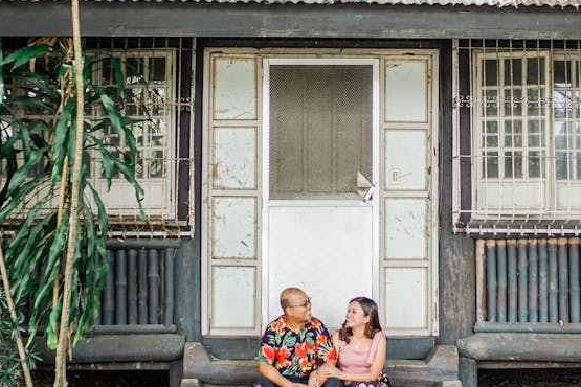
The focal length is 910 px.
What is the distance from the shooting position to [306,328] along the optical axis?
610cm

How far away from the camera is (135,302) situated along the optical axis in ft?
21.9

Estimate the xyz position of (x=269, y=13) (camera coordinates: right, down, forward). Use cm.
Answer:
(-13, -116, 578)

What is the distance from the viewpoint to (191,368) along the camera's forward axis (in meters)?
6.45

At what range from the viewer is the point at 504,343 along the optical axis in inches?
256

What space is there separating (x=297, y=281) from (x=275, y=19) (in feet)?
6.68

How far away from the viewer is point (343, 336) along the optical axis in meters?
6.17

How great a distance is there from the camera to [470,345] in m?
6.52

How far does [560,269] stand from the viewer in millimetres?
6621

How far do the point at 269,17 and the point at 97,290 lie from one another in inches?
80.4

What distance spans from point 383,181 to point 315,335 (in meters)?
1.29

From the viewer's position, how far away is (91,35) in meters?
5.80

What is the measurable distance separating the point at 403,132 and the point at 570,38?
1416 mm

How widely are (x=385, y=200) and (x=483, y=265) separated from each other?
850mm

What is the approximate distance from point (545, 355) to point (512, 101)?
1832 millimetres

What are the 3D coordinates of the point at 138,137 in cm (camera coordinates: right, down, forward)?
(-110, -41, 661)

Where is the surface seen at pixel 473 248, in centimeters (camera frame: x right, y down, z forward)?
(134, 40, 664)

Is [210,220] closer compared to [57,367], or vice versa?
[57,367]

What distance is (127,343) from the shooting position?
21.6 feet
